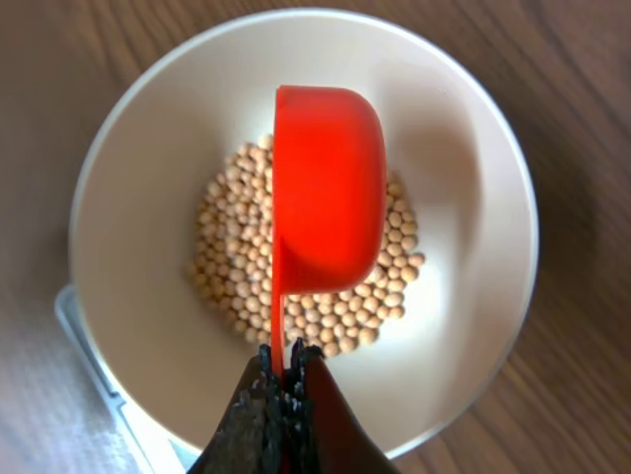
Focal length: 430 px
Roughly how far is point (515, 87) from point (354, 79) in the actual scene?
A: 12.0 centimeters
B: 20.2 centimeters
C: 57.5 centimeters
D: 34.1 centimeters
A
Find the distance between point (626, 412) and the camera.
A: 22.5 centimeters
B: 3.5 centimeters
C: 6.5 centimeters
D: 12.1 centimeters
A
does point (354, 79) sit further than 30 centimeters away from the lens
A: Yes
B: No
B
